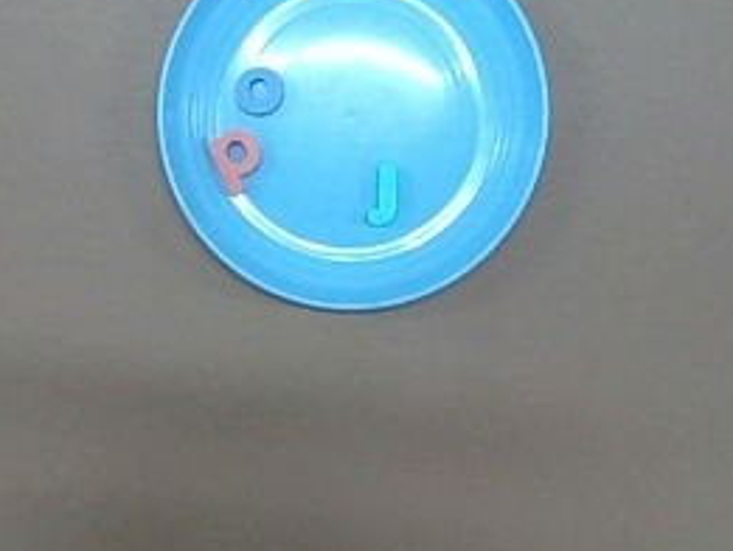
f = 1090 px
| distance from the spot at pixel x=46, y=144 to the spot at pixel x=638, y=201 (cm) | 31.5 |
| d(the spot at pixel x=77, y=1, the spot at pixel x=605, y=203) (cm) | 29.7 |
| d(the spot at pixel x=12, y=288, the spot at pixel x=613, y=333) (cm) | 32.4 |
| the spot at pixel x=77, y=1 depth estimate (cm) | 55.7 |
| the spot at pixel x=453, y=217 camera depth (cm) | 57.6 |
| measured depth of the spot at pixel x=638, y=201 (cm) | 59.1 |
